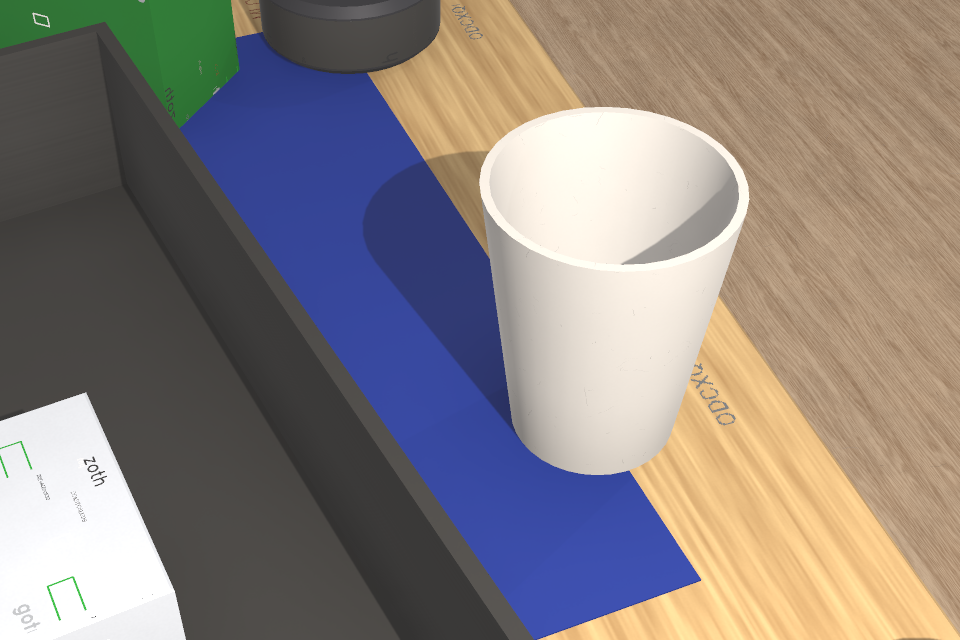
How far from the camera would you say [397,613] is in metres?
0.417

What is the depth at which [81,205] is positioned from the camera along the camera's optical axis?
566mm

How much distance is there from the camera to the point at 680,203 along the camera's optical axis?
454mm

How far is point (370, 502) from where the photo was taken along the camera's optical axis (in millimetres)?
402

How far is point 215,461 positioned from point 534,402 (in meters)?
0.109

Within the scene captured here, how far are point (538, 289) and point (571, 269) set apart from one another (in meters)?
0.017

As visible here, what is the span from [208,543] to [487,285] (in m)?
0.155

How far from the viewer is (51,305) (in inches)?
20.55

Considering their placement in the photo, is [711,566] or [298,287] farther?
[298,287]

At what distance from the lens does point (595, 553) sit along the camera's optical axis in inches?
17.47

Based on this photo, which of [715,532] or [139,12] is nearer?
[715,532]

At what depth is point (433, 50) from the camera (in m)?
0.660

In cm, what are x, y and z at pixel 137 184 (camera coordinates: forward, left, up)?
(55.7, 13.7, 5.4)

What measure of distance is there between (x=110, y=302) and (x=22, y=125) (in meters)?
0.079

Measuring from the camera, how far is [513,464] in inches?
18.54

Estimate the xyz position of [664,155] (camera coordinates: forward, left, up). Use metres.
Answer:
(0.450, -0.059, 0.053)

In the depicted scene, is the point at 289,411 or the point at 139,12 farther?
the point at 139,12
